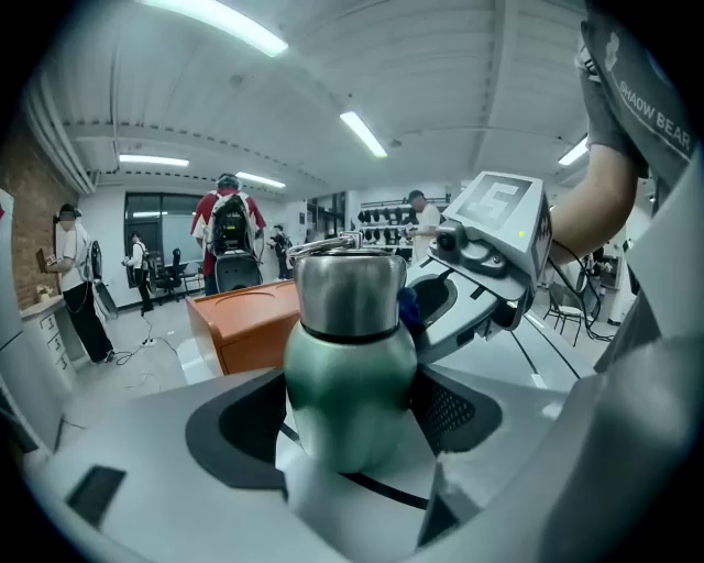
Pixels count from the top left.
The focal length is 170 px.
| true distance the spot at pixel [397, 134] to the spot at pixel [266, 169] | 2.90 meters |
| depth order the spot at pixel [397, 134] vs the spot at pixel [266, 169] - farther | the spot at pixel [266, 169] |
| the spot at pixel [343, 152] camera range | 2.84 meters |
| distance from camera to the spot at pixel [253, 350] | 0.14 meters |
